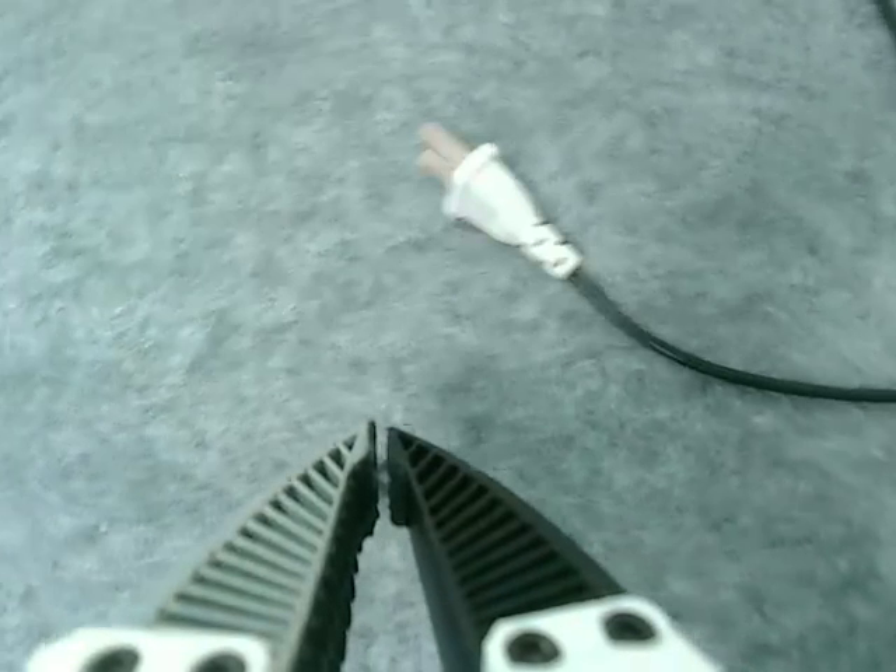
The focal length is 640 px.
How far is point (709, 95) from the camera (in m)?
0.172
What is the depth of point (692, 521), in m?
0.147
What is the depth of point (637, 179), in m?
0.168
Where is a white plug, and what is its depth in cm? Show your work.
Pixel: (483, 195)
Edge pixels: (427, 124), (533, 260)
Apparent span = √((533 − 427)² + (260 − 124)²) = 172 px
Physical span ≈ 4.3 cm
Depth = focal length × physical span / apparent span = 640 × 4.3 / 172 = 16.0 cm
